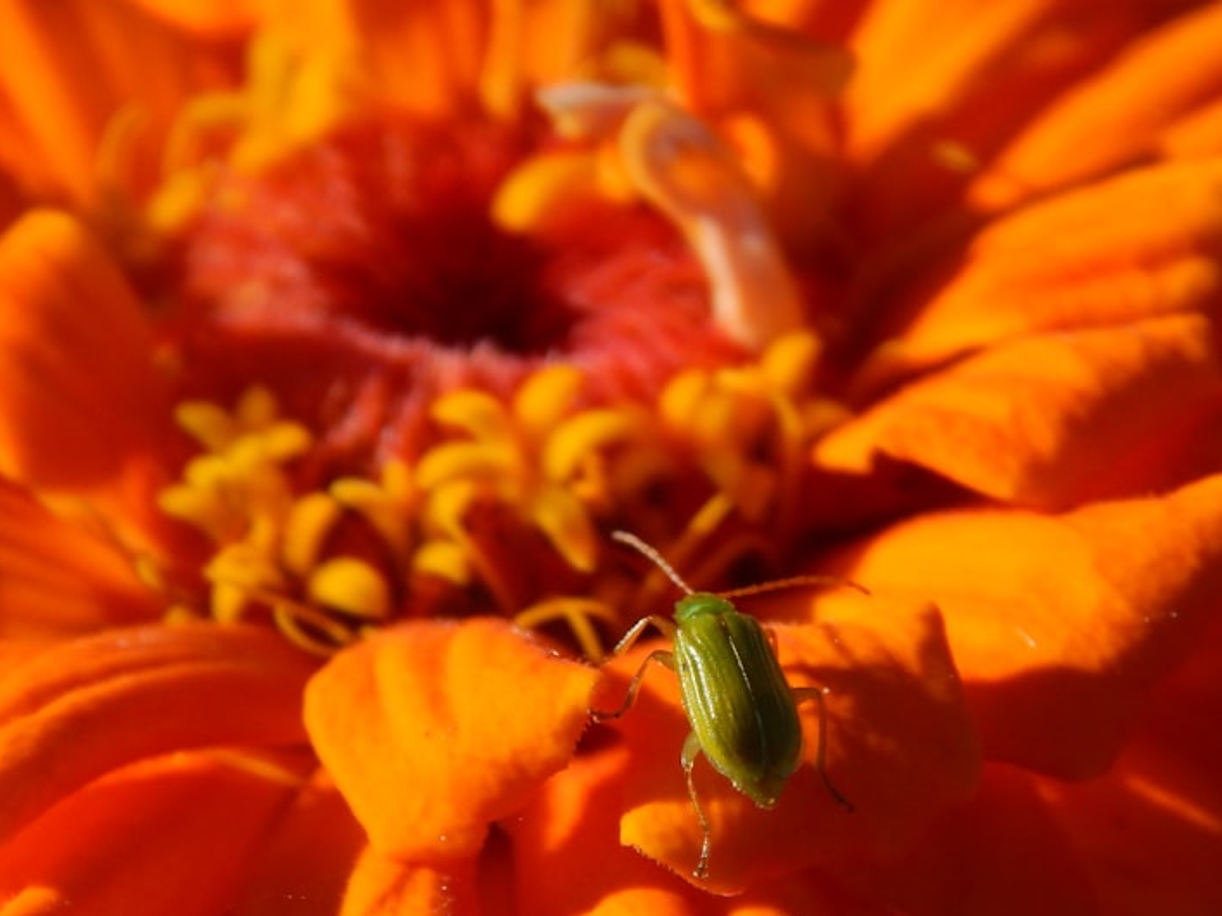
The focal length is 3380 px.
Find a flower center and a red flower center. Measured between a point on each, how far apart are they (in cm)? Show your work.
Flower center: pixel (479, 375), depth ≈ 8.4 cm
Red flower center: pixel (417, 291), depth ≈ 8.9 cm
Gap across the image ≈ 0.3 cm
Depth gap = 8.9 - 8.4 = 0.5 cm
Straight-line distance = sqrt(gap across the image^2 + depth gap^2) = sqrt(0.3^2 + 0.5^2) = 0.6 cm
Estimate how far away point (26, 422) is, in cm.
7.8
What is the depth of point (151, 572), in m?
0.080
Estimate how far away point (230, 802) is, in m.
0.073
